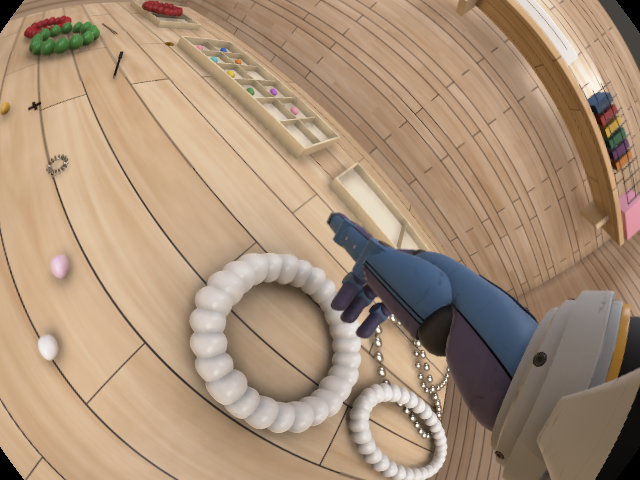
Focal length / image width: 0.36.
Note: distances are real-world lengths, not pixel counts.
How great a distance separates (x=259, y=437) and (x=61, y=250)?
0.269 meters

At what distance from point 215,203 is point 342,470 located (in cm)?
38.1

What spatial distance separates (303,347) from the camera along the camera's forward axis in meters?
0.252

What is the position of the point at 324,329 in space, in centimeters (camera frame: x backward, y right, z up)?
(-28.4, 0.6, -11.7)

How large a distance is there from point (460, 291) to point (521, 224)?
4.093 ft

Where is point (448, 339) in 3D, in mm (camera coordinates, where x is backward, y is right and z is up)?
(-66, 45, -35)

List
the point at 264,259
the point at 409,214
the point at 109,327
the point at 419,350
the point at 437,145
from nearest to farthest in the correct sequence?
the point at 109,327 → the point at 264,259 → the point at 419,350 → the point at 409,214 → the point at 437,145

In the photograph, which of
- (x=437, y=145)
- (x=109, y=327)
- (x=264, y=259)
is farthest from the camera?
(x=437, y=145)

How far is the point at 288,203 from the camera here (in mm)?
360

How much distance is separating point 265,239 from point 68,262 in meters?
0.242

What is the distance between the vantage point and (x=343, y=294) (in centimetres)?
18.2

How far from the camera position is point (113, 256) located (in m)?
0.160

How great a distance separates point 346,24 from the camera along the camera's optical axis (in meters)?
0.736

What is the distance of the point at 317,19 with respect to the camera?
0.761 meters

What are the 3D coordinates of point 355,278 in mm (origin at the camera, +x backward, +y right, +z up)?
(-186, 29, -32)

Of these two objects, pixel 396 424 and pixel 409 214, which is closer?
pixel 396 424

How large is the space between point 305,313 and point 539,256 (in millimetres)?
1363

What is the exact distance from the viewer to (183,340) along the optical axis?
17.4cm

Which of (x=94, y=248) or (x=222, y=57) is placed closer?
(x=94, y=248)

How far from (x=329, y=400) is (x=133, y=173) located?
1.131 ft

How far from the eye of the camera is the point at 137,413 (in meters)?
0.109

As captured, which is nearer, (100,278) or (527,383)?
(527,383)

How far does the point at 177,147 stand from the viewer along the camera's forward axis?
0.878 feet
